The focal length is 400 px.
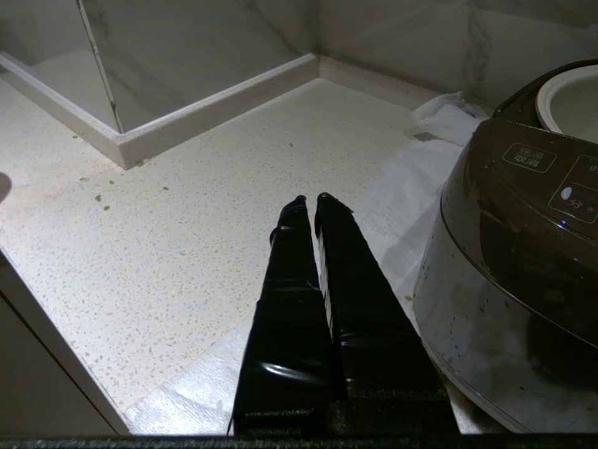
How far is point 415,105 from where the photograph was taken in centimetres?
66.2

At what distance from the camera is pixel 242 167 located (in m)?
0.55

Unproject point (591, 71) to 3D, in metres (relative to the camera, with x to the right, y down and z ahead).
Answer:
(0.256, -0.134, 0.358)

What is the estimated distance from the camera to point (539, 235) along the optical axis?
18.3cm

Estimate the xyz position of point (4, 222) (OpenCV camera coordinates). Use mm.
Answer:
(-353, -3, 469)

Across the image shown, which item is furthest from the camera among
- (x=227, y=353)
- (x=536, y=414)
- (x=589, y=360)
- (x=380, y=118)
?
(x=380, y=118)

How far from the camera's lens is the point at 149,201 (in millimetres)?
500

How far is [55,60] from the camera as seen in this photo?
1.823ft

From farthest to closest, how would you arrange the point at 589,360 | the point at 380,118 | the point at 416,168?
the point at 380,118 > the point at 416,168 > the point at 589,360

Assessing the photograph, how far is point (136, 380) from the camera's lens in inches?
13.02

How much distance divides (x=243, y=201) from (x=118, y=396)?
0.26 meters

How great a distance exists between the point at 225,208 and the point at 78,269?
17.4cm

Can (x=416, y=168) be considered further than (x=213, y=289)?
Yes

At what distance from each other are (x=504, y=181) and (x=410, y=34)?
1.689 feet

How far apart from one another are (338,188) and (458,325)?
0.957ft

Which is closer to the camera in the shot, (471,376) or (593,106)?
(471,376)

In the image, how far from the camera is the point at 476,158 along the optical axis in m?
0.22

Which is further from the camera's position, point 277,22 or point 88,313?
point 277,22

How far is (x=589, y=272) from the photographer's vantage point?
17.0 cm

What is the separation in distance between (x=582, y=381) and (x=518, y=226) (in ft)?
0.28

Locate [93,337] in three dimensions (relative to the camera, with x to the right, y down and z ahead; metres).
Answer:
(-0.187, 0.103, 0.360)

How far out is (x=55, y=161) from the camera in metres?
0.56

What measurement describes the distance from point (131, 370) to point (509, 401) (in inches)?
11.26
